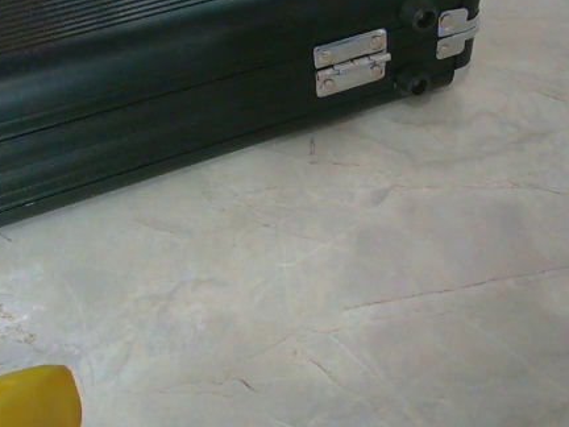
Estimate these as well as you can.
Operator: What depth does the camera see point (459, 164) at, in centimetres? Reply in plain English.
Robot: I'd estimate 21.5 centimeters.
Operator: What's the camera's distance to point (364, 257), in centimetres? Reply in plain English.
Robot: About 19.1 centimeters from the camera.
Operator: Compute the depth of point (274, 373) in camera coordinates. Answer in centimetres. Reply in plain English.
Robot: Approximately 16.6 centimeters.
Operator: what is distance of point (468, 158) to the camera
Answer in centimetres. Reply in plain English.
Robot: It's roughly 21.7 centimeters from the lens.
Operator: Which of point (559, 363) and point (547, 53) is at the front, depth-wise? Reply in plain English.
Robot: It looks like point (559, 363) is nearer.
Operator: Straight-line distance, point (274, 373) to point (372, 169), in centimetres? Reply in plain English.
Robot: Approximately 9.7 centimeters.
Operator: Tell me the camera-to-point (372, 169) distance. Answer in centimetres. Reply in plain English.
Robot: It's 22.0 centimeters away.
